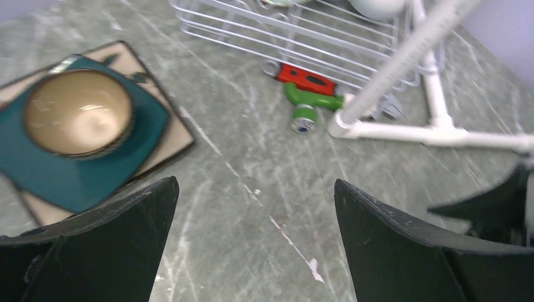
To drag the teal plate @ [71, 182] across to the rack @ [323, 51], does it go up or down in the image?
up
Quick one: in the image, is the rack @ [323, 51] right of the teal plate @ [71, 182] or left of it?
right
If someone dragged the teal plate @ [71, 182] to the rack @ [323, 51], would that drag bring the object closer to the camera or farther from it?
farther
